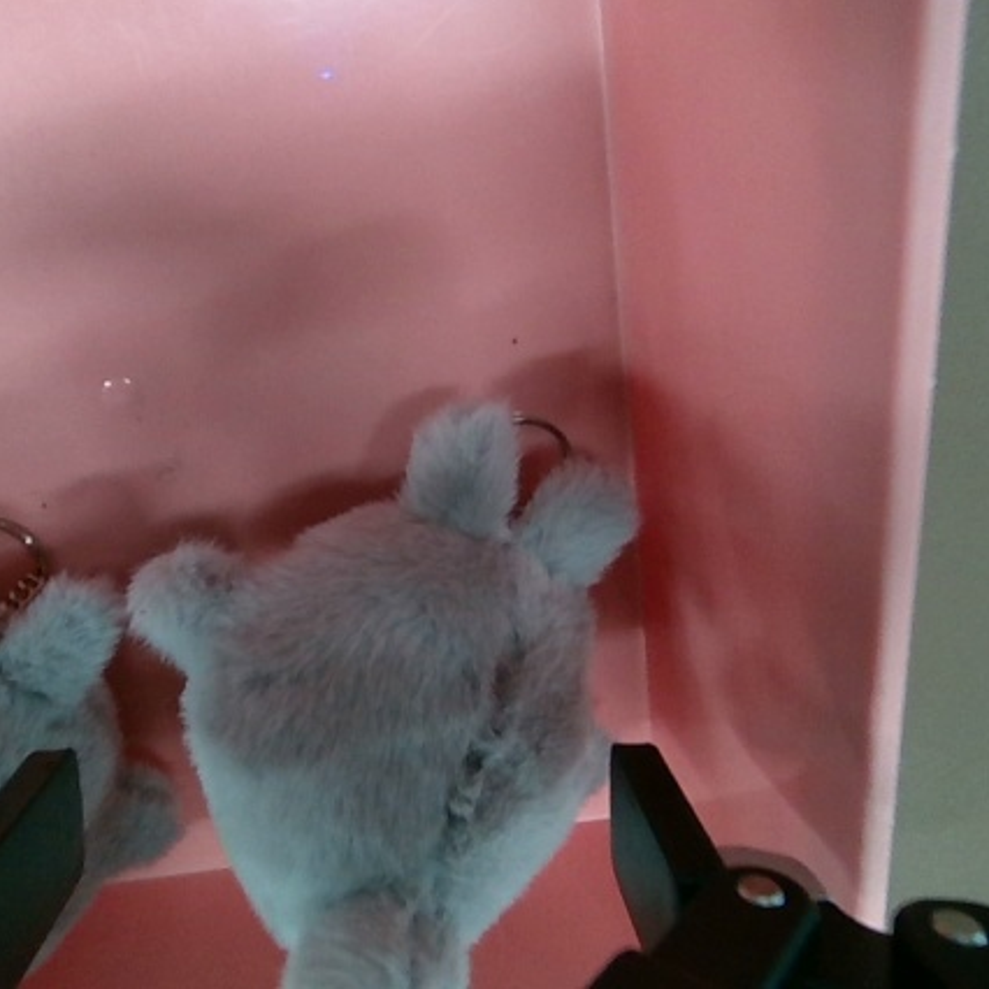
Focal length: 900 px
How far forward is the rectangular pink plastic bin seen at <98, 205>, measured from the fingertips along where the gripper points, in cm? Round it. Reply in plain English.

I'd say 3 centimetres.

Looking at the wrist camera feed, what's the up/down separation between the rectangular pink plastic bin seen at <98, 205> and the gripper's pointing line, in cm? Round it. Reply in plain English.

The rectangular pink plastic bin seen at <98, 205> is 10 centimetres up.

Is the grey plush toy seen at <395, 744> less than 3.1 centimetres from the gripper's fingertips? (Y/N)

Y.

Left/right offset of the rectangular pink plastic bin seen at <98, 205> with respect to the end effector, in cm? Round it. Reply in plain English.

Probably 5 centimetres to the left.

